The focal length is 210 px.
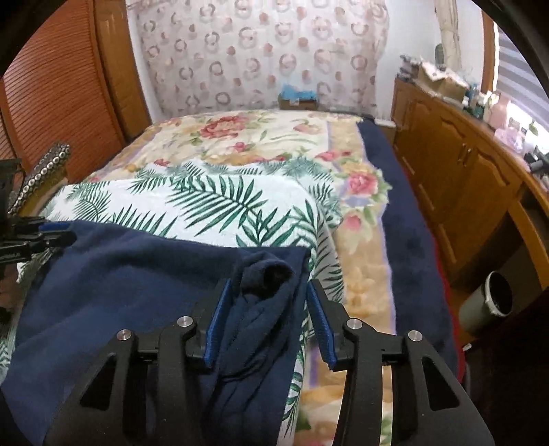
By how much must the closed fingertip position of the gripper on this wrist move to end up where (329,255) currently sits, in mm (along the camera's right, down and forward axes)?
(56, -11, 61)

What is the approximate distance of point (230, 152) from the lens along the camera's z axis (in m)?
0.816

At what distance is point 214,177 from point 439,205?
1.280 meters

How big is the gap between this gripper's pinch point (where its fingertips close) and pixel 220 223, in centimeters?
7.5

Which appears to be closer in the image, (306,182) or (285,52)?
(306,182)

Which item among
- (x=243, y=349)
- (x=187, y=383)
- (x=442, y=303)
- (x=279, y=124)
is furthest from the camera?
(x=279, y=124)

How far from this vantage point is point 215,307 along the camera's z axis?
0.268 feet

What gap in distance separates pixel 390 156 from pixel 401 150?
0.979 m

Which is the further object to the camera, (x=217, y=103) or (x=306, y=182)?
(x=217, y=103)

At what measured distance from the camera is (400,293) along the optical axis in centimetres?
36.6

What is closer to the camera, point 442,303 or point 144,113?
point 442,303

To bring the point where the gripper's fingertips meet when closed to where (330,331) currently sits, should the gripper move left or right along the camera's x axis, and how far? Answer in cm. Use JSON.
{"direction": "right", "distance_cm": 2.2}

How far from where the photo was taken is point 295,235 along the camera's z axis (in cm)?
15.7

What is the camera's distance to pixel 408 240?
1.494ft

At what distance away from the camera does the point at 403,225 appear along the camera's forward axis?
0.490 metres

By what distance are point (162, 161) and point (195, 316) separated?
3.112 ft

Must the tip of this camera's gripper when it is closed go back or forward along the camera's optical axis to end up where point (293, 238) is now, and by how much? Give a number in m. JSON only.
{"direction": "forward", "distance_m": 0.026}

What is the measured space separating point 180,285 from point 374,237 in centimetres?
47.1

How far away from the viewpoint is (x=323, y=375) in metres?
0.286

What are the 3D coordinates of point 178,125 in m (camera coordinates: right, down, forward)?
(-0.566, -0.646, 1.140)

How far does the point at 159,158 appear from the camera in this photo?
34.31 inches

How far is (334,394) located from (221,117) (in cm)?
137.7

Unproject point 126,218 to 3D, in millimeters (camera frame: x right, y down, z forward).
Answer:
(-158, -10, 197)

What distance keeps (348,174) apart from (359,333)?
66.6 centimetres

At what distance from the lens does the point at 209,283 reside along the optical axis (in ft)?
0.407

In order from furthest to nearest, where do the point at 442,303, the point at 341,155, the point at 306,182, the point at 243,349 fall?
the point at 341,155, the point at 306,182, the point at 442,303, the point at 243,349

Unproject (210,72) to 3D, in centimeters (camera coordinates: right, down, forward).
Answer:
(-53.3, -142.1, 150.6)
